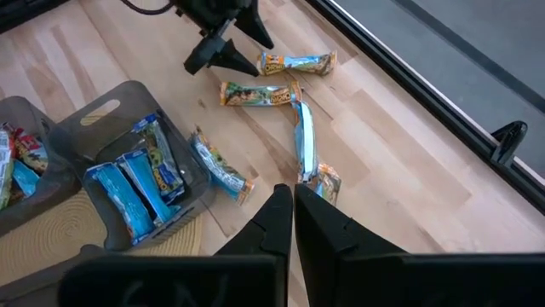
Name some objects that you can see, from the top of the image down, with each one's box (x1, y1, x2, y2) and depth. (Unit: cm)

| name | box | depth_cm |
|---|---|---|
| gray plastic basket | [49, 81, 215, 252] | 40.0 |
| green snack bar | [221, 81, 302, 107] | 43.3 |
| gray plastic basket | [0, 96, 81, 237] | 37.7 |
| blue snack bar | [292, 101, 318, 182] | 39.4 |
| blue snack bar | [133, 113, 184, 205] | 37.7 |
| blue snack bar | [191, 126, 254, 204] | 37.6 |
| blue snack bar | [117, 149, 179, 224] | 39.0 |
| blue snack bar | [13, 159, 39, 197] | 37.5 |
| blue snack bar | [87, 163, 154, 245] | 35.2 |
| round woven placemat | [0, 191, 202, 287] | 38.2 |

